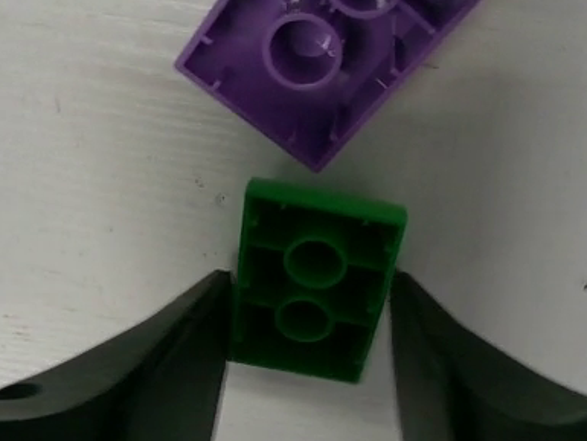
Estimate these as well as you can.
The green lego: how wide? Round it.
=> Looks like 3 cm.
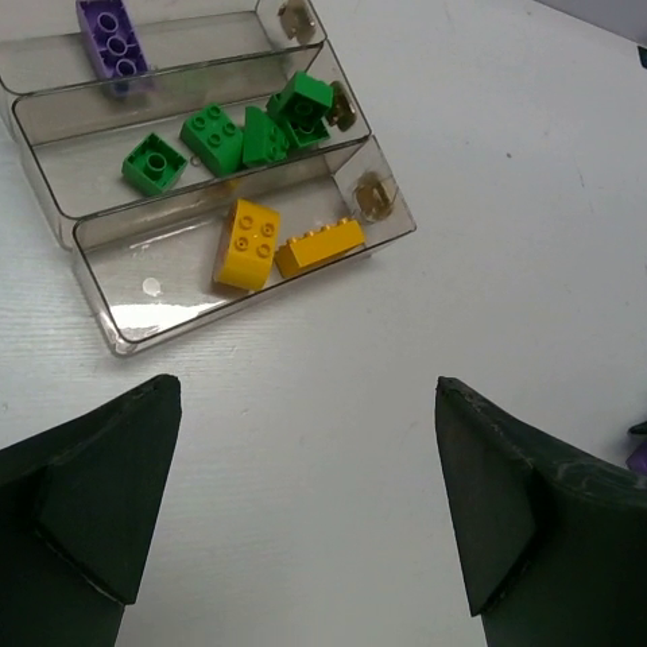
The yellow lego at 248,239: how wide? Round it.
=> Looks like 4 cm.
